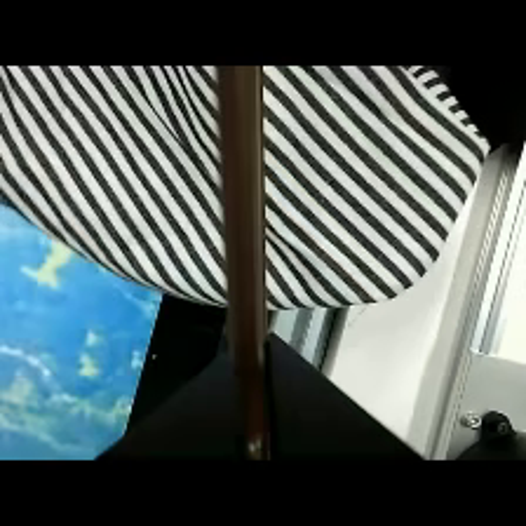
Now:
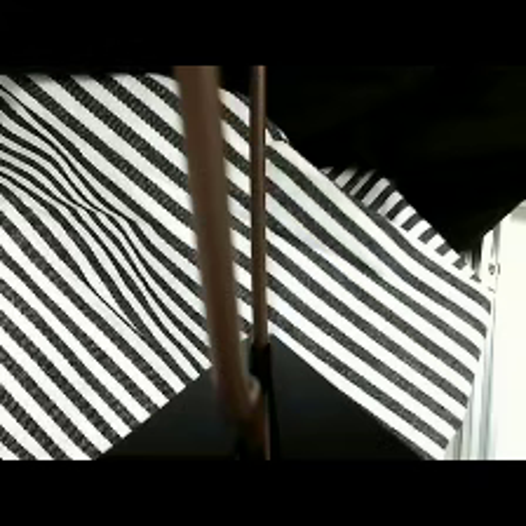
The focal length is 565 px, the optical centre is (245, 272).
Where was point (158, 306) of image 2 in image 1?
[197, 118]
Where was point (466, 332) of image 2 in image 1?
[453, 173]
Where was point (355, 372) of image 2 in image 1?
[350, 192]
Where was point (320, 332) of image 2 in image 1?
[324, 154]
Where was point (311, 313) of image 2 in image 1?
[318, 136]
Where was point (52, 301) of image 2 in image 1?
[119, 110]
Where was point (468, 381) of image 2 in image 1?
[449, 217]
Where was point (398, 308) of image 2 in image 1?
[396, 145]
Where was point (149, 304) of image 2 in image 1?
[192, 119]
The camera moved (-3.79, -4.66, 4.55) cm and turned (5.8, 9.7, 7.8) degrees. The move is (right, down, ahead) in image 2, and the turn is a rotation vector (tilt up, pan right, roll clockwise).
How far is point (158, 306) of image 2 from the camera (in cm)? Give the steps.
Same point in image 1: (197, 118)
Lens distortion: small
With the camera's turn undone = (197, 118) rotated by (-5.8, -9.7, -7.8) degrees = (84, 189)
Parallax in y = 189 - 306 = -117 px
Pixels from centre = 189 - 272 = -83 px
Depth = (focal length * move down - pixels from centre * move ahead) / parallax = (565 * (-4.66) - (-83) * 4.55) / (-117) = (-2632.9 - (-377.65)) / (-117) = -2255.25 / (-117) = 19.3 cm
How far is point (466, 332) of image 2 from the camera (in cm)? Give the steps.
Same point in image 1: (453, 173)
Lens distortion: small
With the camera's turn undone = (453, 173) rotated by (-5.8, -9.7, -7.8) degrees = (337, 215)
Parallax in x = 337 - 466 = -129 px
Pixels from centre = 337 - 245 = 92 px
Depth = (focal length * move right - pixels from centre * move ahead) / parallax = (565 * (-3.79) - 92 * 4.55) / (-129) = (-2141.35 - 418.6) / (-129) = -2559.95 / (-129) = 19.8 cm
